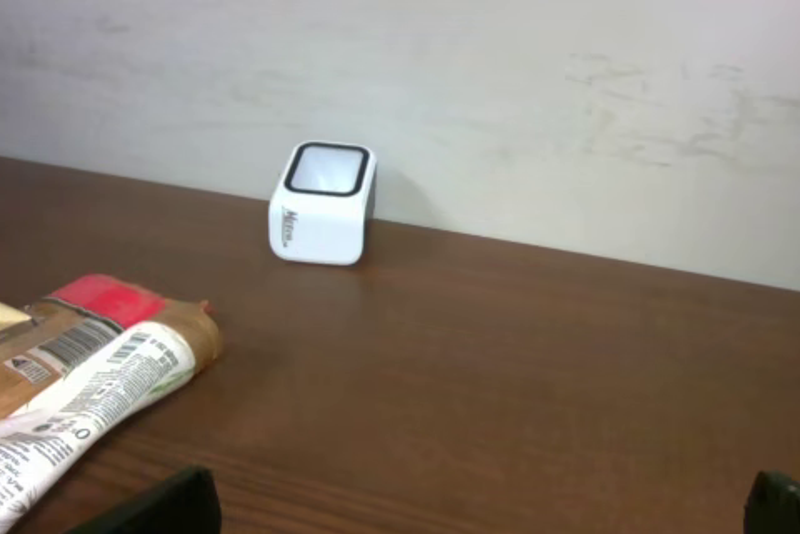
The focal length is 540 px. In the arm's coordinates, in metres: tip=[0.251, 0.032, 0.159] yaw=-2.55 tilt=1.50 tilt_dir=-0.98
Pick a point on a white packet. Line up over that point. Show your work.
White packet: pixel (15, 453)
Where the gripper would land: below the image
Error right in the image ~ -0.210 m
Error up in the image ~ 0.119 m
Image right, in the arm's axes = (cos(yaw), sin(yaw)) = (cos(-2.55), sin(-2.55)) = (-0.830, -0.558)
Image up, in the arm's axes = (-sin(yaw), cos(yaw)) = (0.558, -0.830)
Move = error right * image right + error up * image up = -0.210 * (-0.830, -0.558) + 0.119 * (0.558, -0.830) = (0.241, 0.018) m
New position = tip + move = (0.251, 0.032) + (0.241, 0.018) = (0.492, 0.050) m
Distance to move = sqrt(0.241**2 + 0.018**2) = 0.242 m
Already lined up (within 0.02 m)? 0.242 >= 0.02, so no
